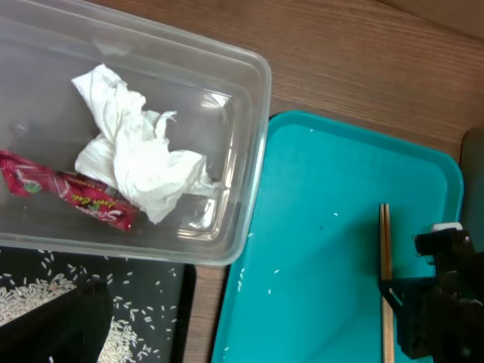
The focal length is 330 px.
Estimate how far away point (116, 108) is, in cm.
30.8
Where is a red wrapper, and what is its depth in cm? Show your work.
Pixel: (31, 177)
Edge pixels: (1, 169), (135, 213)
Apparent size = √((135 - 1)² + (213 - 169)²) = 141 px
Real size ≈ 13.0 cm
Depth = focal length · real size / apparent size = 330 · 13.0 / 141 = 30.4 cm
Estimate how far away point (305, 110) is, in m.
0.41
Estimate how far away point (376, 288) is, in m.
0.43
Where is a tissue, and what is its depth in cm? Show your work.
Pixel: (128, 159)
Edge pixels: (111, 186), (160, 114)
Apparent size = √((160 - 111)² + (186 - 114)²) = 87 px
Real size ≈ 8.7 cm
Depth = focal length · real size / apparent size = 330 · 8.7 / 87 = 33.0 cm
